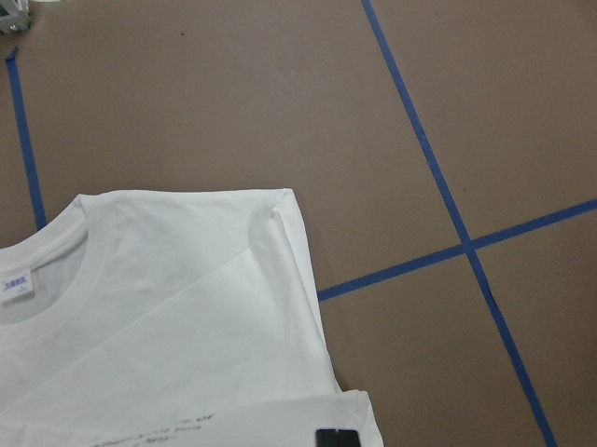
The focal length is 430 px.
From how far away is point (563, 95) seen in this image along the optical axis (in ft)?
1.583

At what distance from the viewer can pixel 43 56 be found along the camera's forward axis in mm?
472

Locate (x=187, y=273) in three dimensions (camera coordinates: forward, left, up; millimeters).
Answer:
(415, 108, -49)

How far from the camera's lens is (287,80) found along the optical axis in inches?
18.69

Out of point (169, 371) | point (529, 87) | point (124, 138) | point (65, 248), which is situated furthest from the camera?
point (529, 87)

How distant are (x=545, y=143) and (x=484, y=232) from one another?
0.126m

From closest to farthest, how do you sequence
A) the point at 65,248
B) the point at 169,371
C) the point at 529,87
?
1. the point at 169,371
2. the point at 65,248
3. the point at 529,87

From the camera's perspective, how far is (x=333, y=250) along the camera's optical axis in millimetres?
427

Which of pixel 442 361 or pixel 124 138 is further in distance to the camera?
pixel 124 138

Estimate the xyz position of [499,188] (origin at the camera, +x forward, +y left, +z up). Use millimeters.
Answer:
(451, -209, 35)

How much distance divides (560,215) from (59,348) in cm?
50.6

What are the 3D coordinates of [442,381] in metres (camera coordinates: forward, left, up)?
(0.399, -0.132, -0.148)

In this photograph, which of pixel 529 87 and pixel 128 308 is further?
pixel 529 87

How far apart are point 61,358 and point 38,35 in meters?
0.352

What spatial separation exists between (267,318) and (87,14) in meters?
0.397

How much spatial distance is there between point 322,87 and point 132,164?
21.8 cm

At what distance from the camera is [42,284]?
407 millimetres

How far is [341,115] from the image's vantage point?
46.6 centimetres

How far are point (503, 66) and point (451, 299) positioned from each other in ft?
0.902

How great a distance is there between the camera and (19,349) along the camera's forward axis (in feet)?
1.279

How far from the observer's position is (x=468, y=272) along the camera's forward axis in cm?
42.6

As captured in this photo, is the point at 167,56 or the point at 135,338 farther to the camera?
the point at 167,56

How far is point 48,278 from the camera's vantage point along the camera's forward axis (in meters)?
0.409
